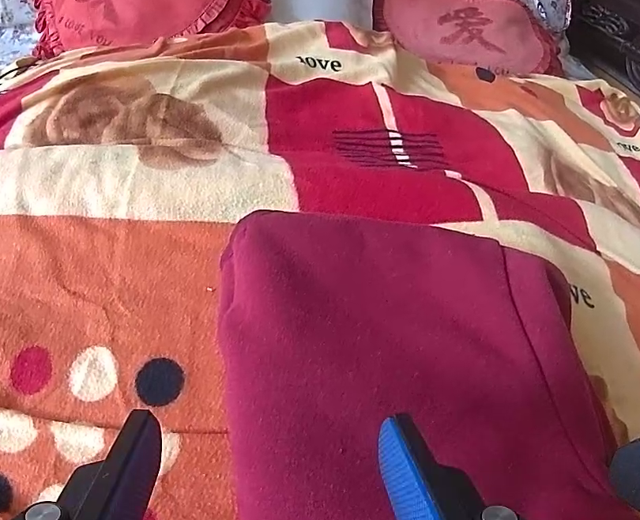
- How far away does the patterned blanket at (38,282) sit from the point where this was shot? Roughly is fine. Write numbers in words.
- twenty-eight centimetres
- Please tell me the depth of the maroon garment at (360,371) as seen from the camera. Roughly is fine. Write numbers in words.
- twenty centimetres
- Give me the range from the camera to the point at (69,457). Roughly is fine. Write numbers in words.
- twenty-one centimetres
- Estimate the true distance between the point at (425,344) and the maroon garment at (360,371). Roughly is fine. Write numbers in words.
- three centimetres
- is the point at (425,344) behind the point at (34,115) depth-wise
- nope
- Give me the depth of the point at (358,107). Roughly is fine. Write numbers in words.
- fifty-one centimetres
